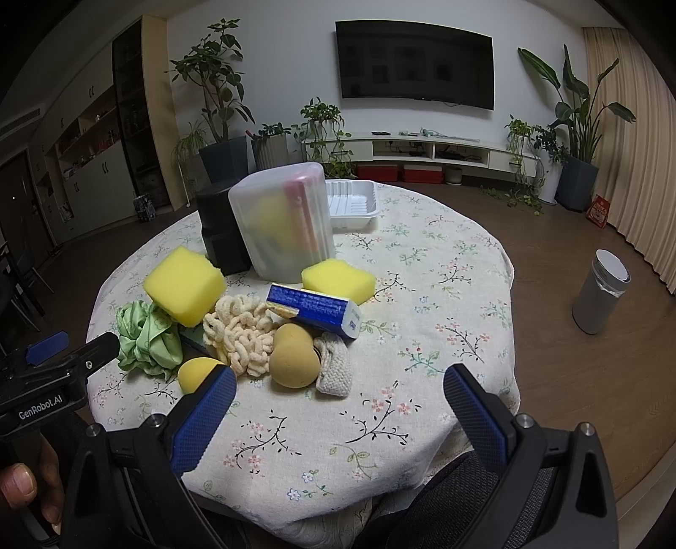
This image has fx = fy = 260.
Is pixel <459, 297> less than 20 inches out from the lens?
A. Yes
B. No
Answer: A
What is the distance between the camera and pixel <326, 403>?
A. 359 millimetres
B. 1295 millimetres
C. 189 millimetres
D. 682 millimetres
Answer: C
